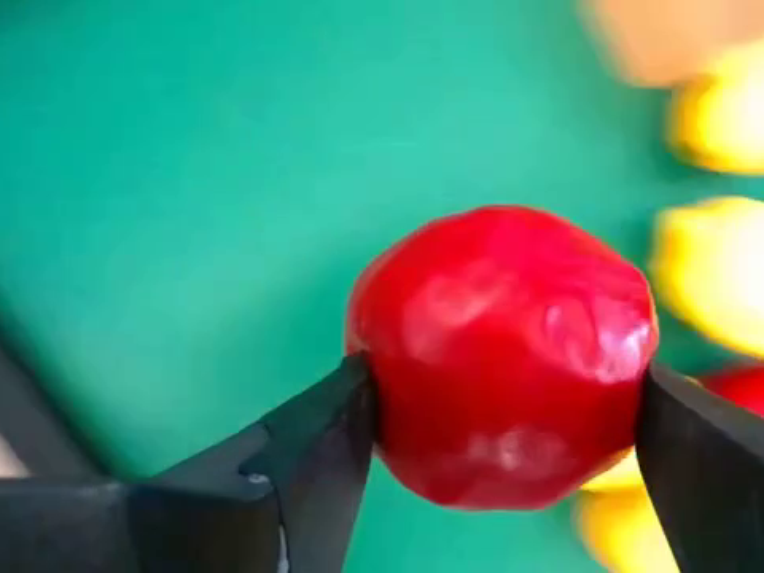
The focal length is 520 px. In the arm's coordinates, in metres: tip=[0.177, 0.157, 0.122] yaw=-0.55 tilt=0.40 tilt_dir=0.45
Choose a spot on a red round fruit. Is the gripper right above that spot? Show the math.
Red round fruit: at (502, 354)
Spot straight below the gripper: (494, 381)
Offset right in the picture ≈ -0.006 m
Offset up in the picture ≈ 0.009 m
Picture right, in the arm's axes = (cos(yaw), sin(yaw)) = (cos(-0.55), sin(-0.55)) = (0.853, -0.523)
Picture up, in the arm's axes = (-sin(yaw), cos(yaw)) = (0.523, 0.853)
Move = offset right * picture right + offset up * picture up = -0.006 * (0.853, -0.523) + 0.009 * (0.523, 0.853) = (0.000, 0.011) m
Target = tip + move = (0.177, 0.157) + (0.000, 0.011) = (0.177, 0.168) m
Distance to move = sqrt(0.000^2 + 0.011^2) = 0.011 m
Lined up (within 0.02 m)? 0.011 < 0.02, so yes
